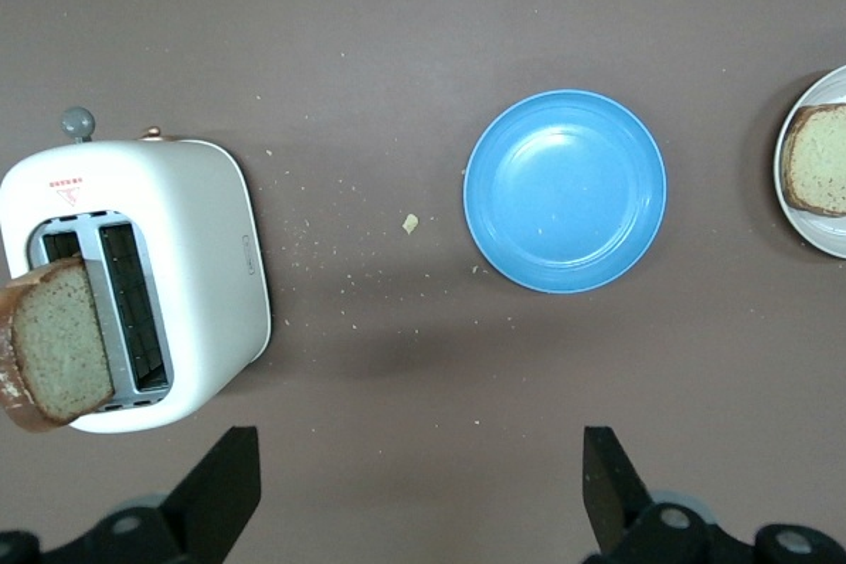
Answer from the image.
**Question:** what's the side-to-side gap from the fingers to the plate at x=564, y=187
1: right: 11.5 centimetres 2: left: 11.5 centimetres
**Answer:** 1

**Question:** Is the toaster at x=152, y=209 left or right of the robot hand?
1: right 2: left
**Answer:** 2

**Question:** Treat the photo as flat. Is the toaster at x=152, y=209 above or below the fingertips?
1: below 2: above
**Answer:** 2

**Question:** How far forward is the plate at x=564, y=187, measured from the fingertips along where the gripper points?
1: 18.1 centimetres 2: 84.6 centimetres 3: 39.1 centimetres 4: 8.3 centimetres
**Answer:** 3

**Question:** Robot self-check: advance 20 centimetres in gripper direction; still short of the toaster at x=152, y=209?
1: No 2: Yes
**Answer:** 2

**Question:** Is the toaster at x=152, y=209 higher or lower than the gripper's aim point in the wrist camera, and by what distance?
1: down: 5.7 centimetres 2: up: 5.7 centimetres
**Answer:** 2

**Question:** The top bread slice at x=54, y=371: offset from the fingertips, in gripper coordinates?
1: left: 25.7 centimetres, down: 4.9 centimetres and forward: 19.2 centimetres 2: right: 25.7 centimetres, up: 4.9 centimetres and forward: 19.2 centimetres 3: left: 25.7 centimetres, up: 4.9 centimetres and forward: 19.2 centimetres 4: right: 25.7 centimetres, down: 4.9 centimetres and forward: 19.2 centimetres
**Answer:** 1

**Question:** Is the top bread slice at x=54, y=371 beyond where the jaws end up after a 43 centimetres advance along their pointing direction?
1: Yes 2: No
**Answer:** 2

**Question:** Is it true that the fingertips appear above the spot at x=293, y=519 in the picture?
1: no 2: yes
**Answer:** 2

